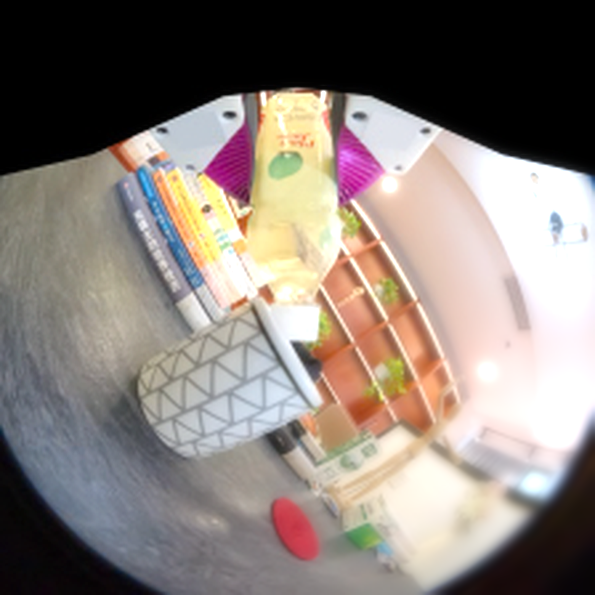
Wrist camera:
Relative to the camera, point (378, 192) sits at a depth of 2.30 m.
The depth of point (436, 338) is 2.35 m.
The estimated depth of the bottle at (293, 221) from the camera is 0.10 m.
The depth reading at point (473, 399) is 2.17 m.
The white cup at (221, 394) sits 0.11 m from the camera.
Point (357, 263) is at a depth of 2.44 m.
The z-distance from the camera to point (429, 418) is 2.36 m.
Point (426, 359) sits 2.52 m from the camera.
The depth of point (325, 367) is 2.45 m.
